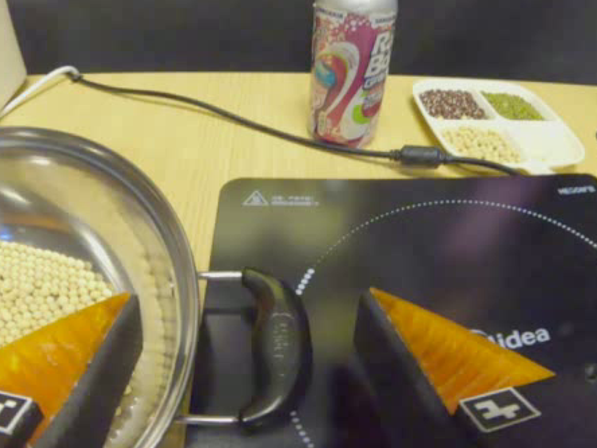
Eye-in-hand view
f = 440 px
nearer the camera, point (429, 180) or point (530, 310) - point (530, 310)
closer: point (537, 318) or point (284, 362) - point (284, 362)
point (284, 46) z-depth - 55.3 centimetres
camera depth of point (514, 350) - 18.5 centimetres
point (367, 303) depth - 15.7 centimetres
